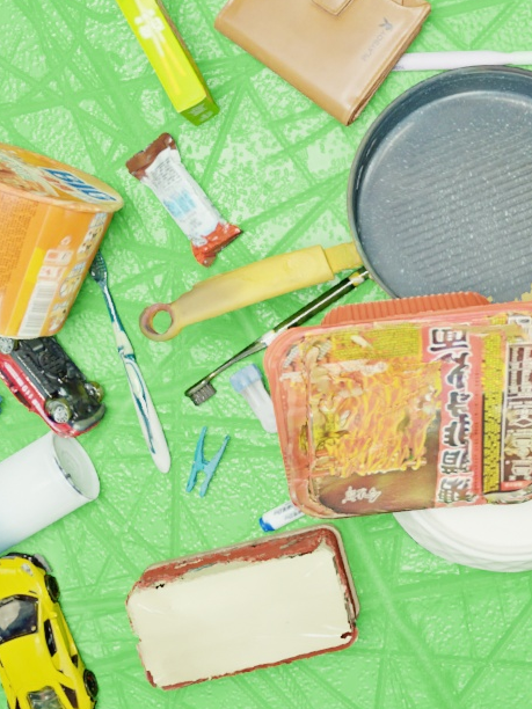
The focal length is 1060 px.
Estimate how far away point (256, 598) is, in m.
0.78
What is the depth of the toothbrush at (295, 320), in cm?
82.9
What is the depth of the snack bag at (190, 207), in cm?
81.9
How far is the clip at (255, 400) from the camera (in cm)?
83.0
